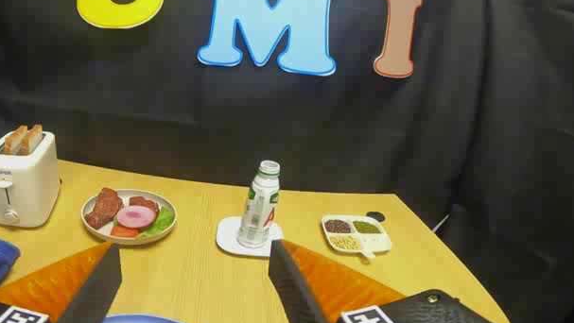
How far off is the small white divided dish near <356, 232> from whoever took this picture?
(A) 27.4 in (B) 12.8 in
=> (A) 27.4 in
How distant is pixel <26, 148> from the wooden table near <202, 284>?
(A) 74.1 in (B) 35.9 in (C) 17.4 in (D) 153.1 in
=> (C) 17.4 in
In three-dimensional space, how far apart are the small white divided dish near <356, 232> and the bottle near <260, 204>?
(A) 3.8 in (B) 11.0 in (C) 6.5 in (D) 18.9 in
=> (B) 11.0 in
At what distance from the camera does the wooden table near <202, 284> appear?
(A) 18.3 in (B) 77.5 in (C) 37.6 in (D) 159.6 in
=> (A) 18.3 in
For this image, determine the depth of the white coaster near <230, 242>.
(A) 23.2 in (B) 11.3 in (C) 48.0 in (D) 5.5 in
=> (A) 23.2 in
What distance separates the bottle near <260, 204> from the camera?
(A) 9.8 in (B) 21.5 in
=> (B) 21.5 in
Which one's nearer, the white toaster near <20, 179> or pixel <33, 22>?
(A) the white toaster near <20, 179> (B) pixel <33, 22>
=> (A) the white toaster near <20, 179>
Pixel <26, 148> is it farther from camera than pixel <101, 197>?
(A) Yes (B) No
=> (B) No
